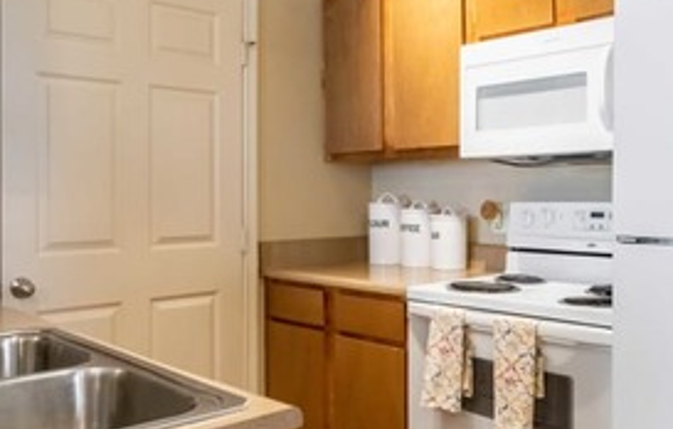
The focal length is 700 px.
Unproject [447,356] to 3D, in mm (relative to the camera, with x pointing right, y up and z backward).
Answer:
(338, -426, -2115)

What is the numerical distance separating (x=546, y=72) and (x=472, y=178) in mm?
789

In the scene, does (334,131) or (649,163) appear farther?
(334,131)

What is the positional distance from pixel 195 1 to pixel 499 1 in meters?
1.16

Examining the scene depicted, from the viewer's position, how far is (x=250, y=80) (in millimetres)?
2900

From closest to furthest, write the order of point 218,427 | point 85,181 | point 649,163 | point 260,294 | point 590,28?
point 218,427, point 649,163, point 590,28, point 85,181, point 260,294

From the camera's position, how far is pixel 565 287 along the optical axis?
7.57ft

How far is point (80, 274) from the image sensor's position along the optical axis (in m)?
2.47

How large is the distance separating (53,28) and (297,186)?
1.17 meters

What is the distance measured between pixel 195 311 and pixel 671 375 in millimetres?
1807

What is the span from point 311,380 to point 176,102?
119 centimetres

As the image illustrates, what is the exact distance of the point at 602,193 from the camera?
8.05 ft

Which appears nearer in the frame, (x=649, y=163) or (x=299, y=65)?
(x=649, y=163)

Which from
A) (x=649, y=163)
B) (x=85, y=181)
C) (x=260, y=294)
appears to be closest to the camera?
(x=649, y=163)

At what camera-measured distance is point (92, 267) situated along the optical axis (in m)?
2.49

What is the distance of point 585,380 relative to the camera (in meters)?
1.82

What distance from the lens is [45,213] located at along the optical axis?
2389 millimetres

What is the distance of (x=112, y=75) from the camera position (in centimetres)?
253

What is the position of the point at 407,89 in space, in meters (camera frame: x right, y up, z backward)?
(0.29, 0.50, -2.76)

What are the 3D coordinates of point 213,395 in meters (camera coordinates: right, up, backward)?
(-0.20, -0.29, -1.15)

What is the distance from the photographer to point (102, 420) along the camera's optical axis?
4.50ft

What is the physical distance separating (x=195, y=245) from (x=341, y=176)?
81 cm
